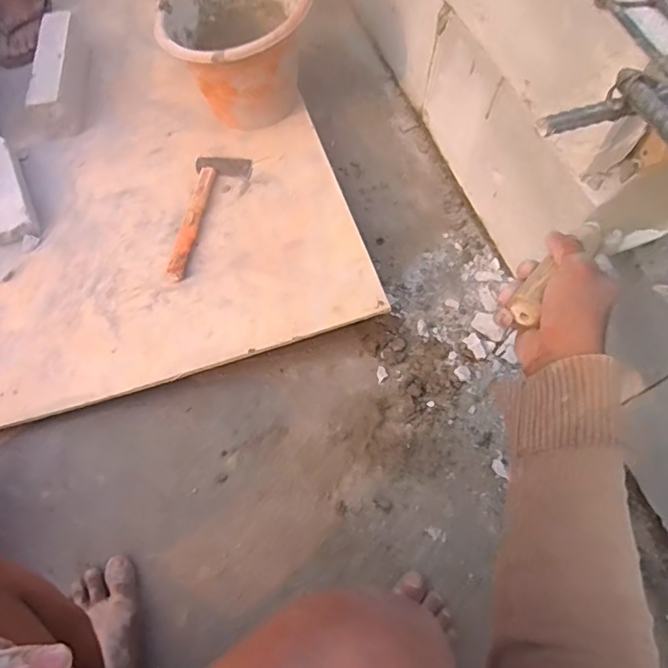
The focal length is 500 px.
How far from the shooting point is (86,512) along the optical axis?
0.614 m

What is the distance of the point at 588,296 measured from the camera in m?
0.390

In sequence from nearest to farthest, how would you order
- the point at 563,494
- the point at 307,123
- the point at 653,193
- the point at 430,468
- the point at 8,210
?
the point at 563,494
the point at 653,193
the point at 430,468
the point at 8,210
the point at 307,123

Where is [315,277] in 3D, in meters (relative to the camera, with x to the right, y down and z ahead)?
(-0.028, -0.079, 0.717)

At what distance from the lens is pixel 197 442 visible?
2.179 feet

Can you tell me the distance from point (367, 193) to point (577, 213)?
1.212 ft

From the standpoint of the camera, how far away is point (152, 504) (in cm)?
62.4

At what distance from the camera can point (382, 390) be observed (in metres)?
0.702

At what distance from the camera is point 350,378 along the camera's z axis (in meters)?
0.714

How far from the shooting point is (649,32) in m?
0.490

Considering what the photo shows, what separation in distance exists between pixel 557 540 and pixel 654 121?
10.20 inches

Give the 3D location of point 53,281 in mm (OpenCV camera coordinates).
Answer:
(-434, -80, 748)

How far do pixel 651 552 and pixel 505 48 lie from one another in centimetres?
64.5

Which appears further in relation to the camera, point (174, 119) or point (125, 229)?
point (174, 119)

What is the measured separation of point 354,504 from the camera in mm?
629

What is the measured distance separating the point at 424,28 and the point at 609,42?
15.78 inches

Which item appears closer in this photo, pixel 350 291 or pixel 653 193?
pixel 653 193

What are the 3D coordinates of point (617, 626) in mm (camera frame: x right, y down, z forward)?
(171, 177, 300)

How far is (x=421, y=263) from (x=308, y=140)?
294mm

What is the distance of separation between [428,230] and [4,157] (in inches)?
27.92

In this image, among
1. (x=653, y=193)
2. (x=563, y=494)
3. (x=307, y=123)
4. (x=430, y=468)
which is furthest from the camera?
(x=307, y=123)

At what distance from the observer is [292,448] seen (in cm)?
66.4

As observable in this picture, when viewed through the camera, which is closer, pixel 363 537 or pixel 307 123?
pixel 363 537
